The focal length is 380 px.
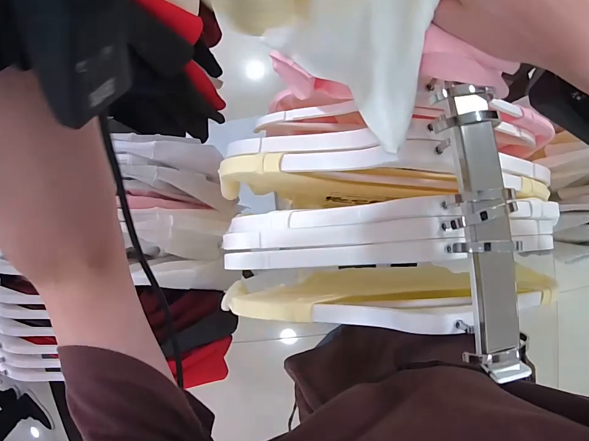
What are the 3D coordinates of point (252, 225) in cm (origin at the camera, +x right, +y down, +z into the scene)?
(-4.9, 0.6, 44.1)

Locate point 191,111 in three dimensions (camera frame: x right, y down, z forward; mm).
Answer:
(-242, -245, 819)

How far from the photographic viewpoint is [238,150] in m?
0.465

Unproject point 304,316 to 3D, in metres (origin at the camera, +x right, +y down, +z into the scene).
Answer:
(0.010, 0.102, 0.393)

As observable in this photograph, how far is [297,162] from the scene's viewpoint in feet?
1.323

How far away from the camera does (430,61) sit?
0.221m

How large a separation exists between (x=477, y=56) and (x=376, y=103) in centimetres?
8.0

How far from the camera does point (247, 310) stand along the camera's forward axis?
0.438 m

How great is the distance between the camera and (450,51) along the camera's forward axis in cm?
20.7

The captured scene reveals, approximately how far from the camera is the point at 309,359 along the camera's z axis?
23.47 inches

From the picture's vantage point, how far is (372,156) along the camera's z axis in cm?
34.8

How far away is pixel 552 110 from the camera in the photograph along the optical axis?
0.706ft

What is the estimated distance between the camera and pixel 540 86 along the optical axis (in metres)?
0.209

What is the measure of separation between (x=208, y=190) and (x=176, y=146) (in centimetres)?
10.4

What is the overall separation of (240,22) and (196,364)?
0.552 meters
